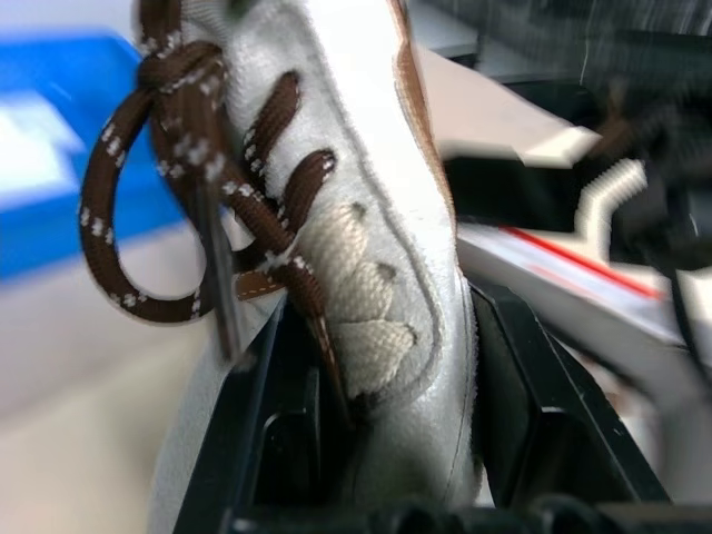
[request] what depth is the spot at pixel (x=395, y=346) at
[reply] 0.067 metres
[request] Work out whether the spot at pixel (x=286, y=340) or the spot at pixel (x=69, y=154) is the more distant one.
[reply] the spot at pixel (x=69, y=154)
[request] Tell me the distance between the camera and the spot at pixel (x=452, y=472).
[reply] 0.070 metres
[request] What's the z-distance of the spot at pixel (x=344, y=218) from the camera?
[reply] 0.064 metres
